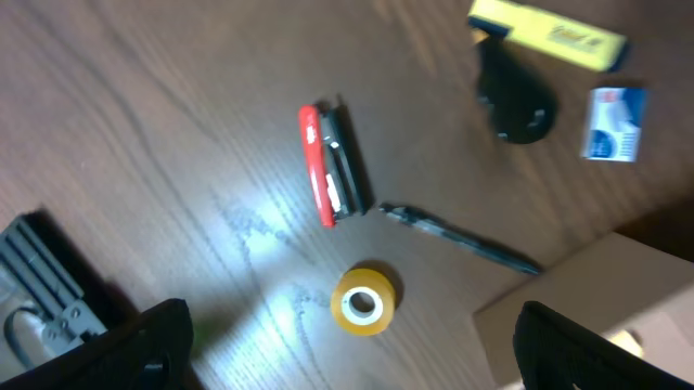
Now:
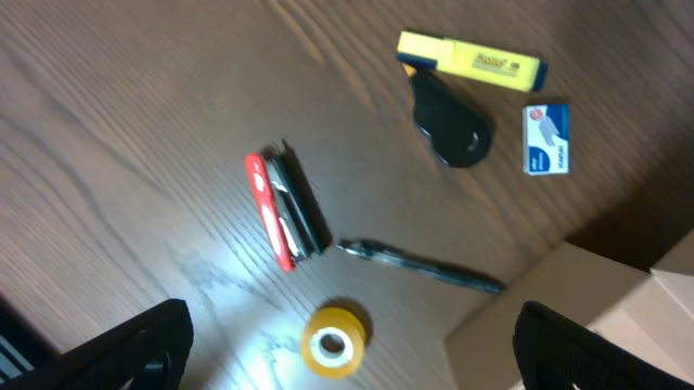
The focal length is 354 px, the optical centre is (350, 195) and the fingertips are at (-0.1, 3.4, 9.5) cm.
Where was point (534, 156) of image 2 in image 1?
[595, 141]
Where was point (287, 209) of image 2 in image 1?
[336, 166]
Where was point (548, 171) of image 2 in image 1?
[608, 158]
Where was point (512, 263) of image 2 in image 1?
[554, 247]
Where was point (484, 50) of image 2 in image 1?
[564, 22]
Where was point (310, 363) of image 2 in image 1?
[339, 319]
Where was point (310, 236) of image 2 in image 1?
[355, 196]
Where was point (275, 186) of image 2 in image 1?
[326, 142]
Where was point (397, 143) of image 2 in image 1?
[454, 112]
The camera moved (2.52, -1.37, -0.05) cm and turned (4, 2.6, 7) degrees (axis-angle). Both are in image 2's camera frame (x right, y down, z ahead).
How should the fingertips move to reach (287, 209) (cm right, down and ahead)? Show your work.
Same point in image 1: (336, 166)
Lens distortion: small
With the camera's turn undone = (336, 166) rotated by (-4, -2.6, -7) degrees = (318, 194)
Parallax in x = 318 - 287 = 31 px
Pixels from centre = 318 - 350 = -32 px
Depth = (focal length × move right - pixels from centre × move ahead) / parallax = (354 × 2.52 - (-32) × (-0.05)) / 31 = (892.08 - 1.6) / 31 = 890.48 / 31 = 28.7 cm
Right of the camera = (x - centre x) × depth / focal length = (287 - 350) × 28.7 / 354 = -5.1 cm
Down from the camera = (y - centre y) × depth / focal length = (209 - 195) × 28.7 / 354 = 1.1 cm
From the fingertips = (right, down, depth) - fingertips = (-5.1, 1.1, 28.7) - (-0.1, 3.4, 9.5) = (-5.0, -2.3, 19.2) cm
Between the fingers? no
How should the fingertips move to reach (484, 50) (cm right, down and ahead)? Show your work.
Same point in image 1: (564, 22)
Lens distortion: small
With the camera's turn undone = (564, 22) rotated by (-4, -2.6, -7) degrees = (517, 33)
Parallax in x = 517 - 484 = 33 px
Pixels from centre = 517 - 350 = 167 px
Depth = (focal length × move right - pixels from centre × move ahead) / parallax = (354 × 2.52 - 167 × (-0.05)) / 33 = (892.08 - (-8.35)) / 33 = 900.43 / 33 = 27.3 cm
Right of the camera = (x - centre x) × depth / focal length = (484 - 350) × 27.3 / 354 = 10.3 cm
Down from the camera = (y - centre y) × depth / focal length = (50 - 195) × 27.3 / 354 = -11.2 cm
From the fingertips = (right, down, depth) - fingertips = (10.3, -11.2, 27.3) - (-0.1, 3.4, 9.5) = (10.4, -14.6, 17.8) cm
Between the fingers? no
